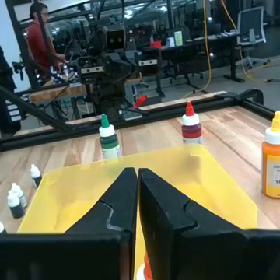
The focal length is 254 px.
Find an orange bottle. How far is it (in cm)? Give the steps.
Pixel: (276, 164)
Endpoints: (277, 111), (277, 198)
Apparent span = 198 - 111 = 87 px
Actual span ≈ 12.0 cm
Distance = focal length * actual span / apparent span = 254 * 12.0 / 87 = 35.0 cm
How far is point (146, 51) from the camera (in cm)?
54.8
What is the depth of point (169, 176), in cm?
43.3
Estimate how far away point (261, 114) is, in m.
0.627
